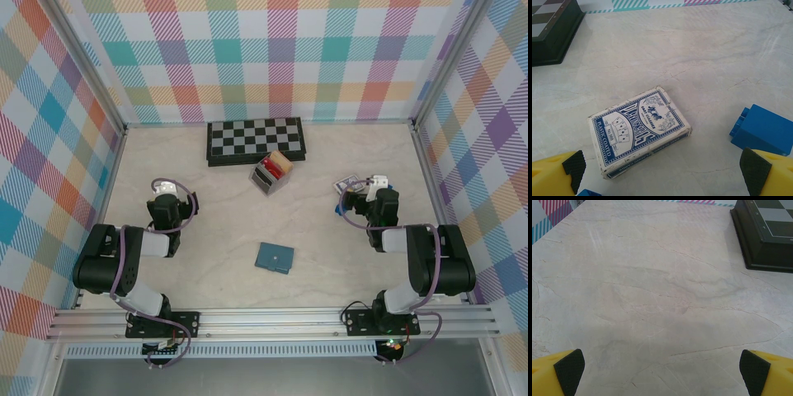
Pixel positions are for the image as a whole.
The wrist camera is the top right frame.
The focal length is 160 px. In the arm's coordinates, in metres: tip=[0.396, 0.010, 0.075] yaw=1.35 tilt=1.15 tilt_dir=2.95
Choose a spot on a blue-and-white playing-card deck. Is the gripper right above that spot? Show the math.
Blue-and-white playing-card deck: pixel (639, 130)
Spot straight below the gripper: (667, 183)
Error right in the picture ~ -0.026 m
Error up in the picture ~ 0.043 m
Picture right, in the arm's axes = (cos(yaw), sin(yaw)) = (cos(1.35), sin(1.35)) = (0.219, 0.976)
Picture up, in the arm's axes = (-sin(yaw), cos(yaw)) = (-0.976, 0.219)
Move = error right * picture right + error up * picture up = -0.026 * (0.219, 0.976) + 0.043 * (-0.976, 0.219) = (-0.048, -0.016) m
Goal = tip + move = (0.396, 0.010) + (-0.048, -0.016) = (0.348, -0.006) m
Length of the move = sqrt((-0.048)**2 + (-0.016)**2) = 0.051 m
Lined up (within 0.02 m)? 0.051 >= 0.02, so no
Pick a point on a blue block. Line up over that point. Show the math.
Blue block: pixel (764, 130)
Spot straight below the gripper: (667, 183)
Error right in the picture ~ 0.085 m
Error up in the picture ~ 0.033 m
Picture right, in the arm's axes = (cos(yaw), sin(yaw)) = (cos(1.35), sin(1.35)) = (0.219, 0.976)
Picture up, in the arm's axes = (-sin(yaw), cos(yaw)) = (-0.976, 0.219)
Move = error right * picture right + error up * picture up = 0.085 * (0.219, 0.976) + 0.033 * (-0.976, 0.219) = (-0.014, 0.090) m
Goal = tip + move = (0.396, 0.010) + (-0.014, 0.090) = (0.382, 0.100) m
Length of the move = sqrt((-0.014)**2 + 0.090**2) = 0.091 m
Lined up already (within 0.02 m)? 0.091 >= 0.02, so no
